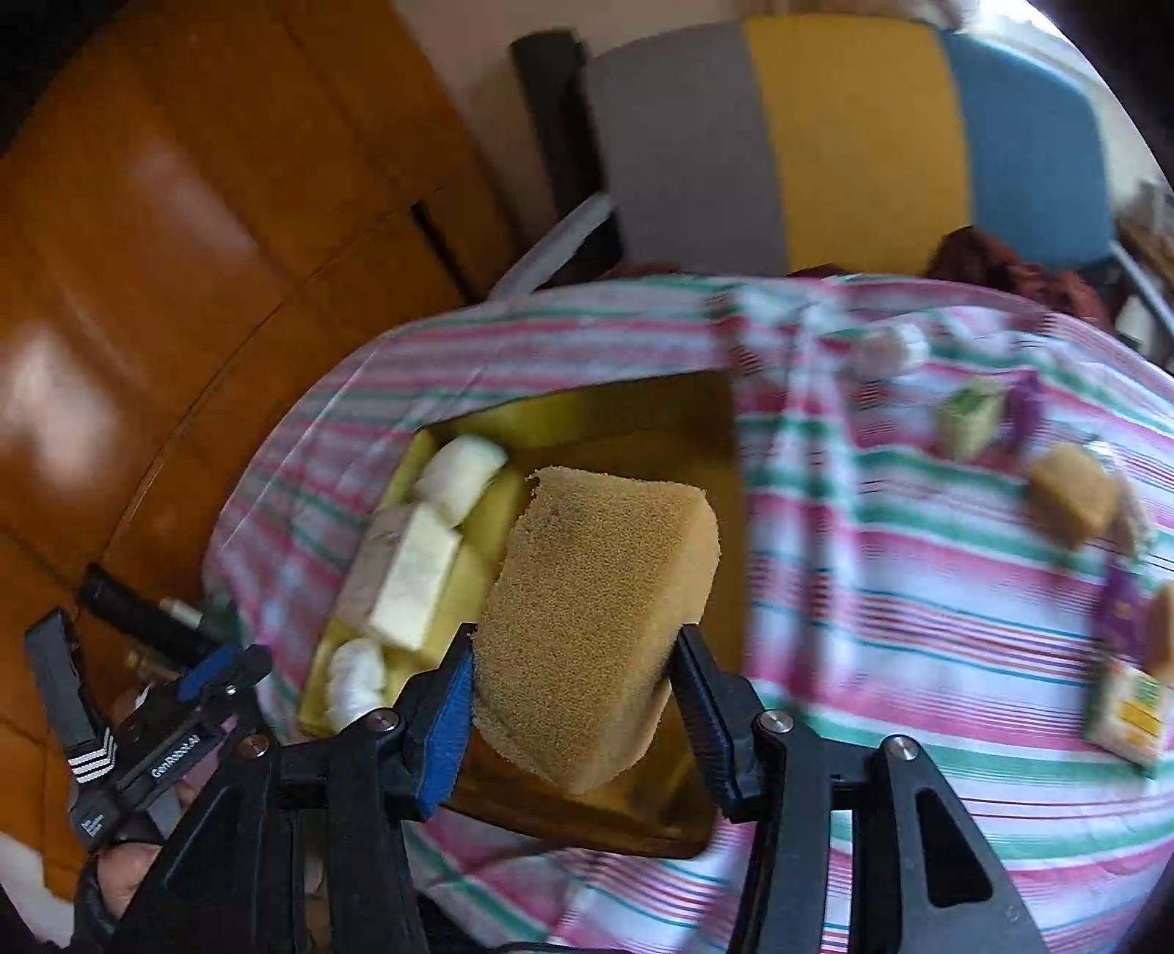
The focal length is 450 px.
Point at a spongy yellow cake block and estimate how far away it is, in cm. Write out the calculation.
Location: (609, 561)
Edge pixels: (491, 590), (669, 652)
Size in pixels = sqrt((669 - 491)^2 + (652 - 590)^2) = 188 px
True size: about 5.1 cm
Distance = focal length * true size / size in pixels = 450 * 5.1 / 188 = 12.2 cm
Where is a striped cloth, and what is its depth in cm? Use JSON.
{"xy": [910, 604], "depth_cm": 19.6}
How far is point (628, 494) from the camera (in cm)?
12.3
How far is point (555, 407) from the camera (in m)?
0.343
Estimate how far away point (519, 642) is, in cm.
11.3
